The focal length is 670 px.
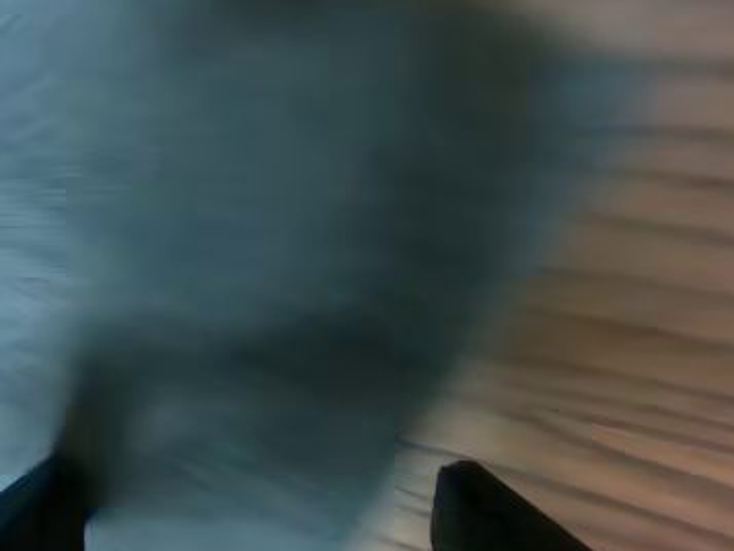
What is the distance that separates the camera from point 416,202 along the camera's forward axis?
113mm

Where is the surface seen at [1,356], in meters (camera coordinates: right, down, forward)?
(-0.075, 0.017, 0.127)

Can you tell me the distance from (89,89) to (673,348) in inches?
4.22

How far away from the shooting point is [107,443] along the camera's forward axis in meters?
0.132

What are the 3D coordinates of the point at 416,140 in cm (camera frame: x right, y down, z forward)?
(0.8, -2.2, 10.9)

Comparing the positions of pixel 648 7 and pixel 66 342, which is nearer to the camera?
pixel 648 7

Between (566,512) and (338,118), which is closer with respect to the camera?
(338,118)

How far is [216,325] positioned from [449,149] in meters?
0.052

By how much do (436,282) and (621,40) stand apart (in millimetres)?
46

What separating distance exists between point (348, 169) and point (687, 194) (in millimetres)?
52

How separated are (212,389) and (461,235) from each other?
55 millimetres

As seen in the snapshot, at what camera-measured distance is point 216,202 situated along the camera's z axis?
0.375 feet

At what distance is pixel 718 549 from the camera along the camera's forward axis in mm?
131

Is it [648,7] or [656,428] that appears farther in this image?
[656,428]

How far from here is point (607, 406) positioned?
0.404 ft

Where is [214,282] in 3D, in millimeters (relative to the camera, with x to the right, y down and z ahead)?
(-28, 1, 119)

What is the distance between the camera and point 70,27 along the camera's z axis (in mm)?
105

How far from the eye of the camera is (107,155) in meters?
0.112

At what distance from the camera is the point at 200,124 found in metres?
0.110

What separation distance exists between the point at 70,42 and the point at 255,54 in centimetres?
3.3

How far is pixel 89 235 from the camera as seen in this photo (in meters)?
0.117
